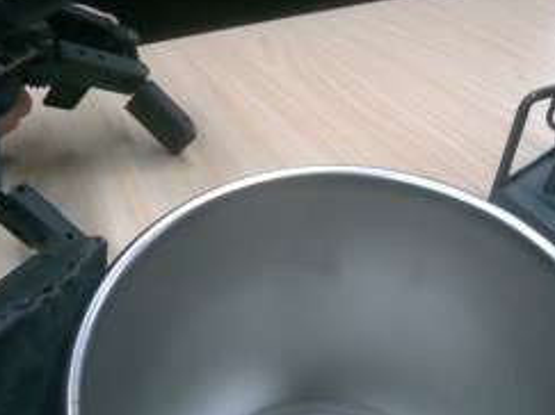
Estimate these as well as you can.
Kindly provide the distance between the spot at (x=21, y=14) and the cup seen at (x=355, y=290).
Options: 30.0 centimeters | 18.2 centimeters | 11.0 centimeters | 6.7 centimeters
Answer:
18.2 centimeters
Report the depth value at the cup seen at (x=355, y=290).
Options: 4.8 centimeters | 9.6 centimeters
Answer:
9.6 centimeters
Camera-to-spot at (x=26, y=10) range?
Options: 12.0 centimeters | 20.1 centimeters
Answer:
20.1 centimeters
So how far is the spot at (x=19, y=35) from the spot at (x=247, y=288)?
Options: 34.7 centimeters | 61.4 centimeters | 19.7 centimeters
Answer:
19.7 centimeters
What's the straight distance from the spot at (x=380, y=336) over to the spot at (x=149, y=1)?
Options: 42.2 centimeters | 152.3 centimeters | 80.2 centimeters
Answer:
80.2 centimeters
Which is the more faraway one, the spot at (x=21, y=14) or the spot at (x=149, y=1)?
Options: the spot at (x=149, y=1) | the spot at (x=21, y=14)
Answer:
the spot at (x=149, y=1)
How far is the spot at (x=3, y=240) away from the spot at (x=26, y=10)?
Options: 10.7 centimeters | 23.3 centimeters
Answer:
10.7 centimeters
